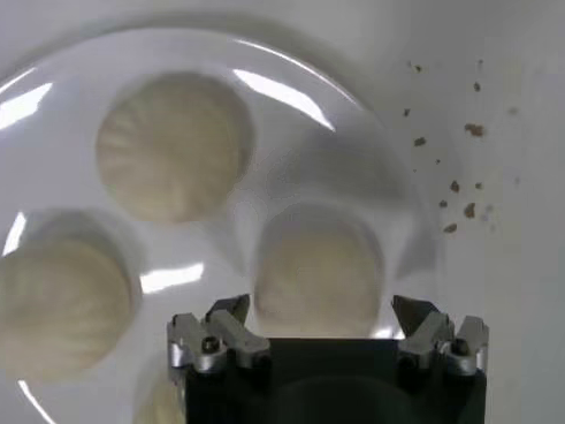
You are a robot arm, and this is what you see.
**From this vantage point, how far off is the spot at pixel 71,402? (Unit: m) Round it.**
0.24

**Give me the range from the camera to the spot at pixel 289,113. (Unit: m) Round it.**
0.23

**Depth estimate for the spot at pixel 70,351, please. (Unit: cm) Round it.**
22

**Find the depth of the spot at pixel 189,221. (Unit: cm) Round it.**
24

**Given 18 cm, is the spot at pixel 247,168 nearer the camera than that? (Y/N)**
N.

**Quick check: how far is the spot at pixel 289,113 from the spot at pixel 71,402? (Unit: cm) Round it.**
23

